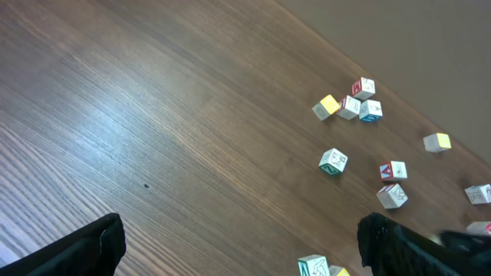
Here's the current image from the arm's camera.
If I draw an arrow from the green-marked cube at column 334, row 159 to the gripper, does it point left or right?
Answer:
Left
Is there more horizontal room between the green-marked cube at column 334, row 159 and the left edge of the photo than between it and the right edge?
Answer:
Yes
